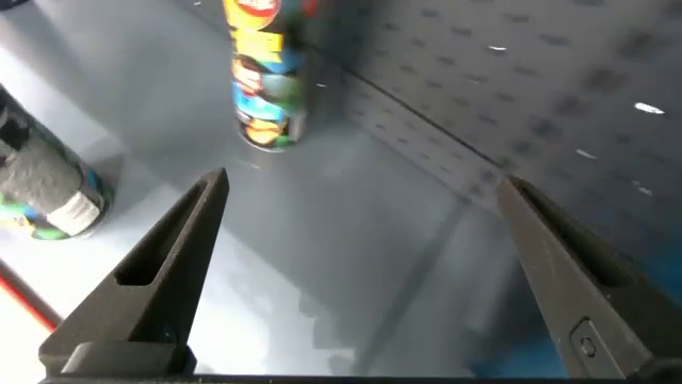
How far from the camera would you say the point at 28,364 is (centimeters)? ~24.3 cm
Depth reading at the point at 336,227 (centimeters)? ~32.5 cm
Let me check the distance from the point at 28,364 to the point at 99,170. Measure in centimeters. ~16.0 cm
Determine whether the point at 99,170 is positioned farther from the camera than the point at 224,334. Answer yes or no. yes
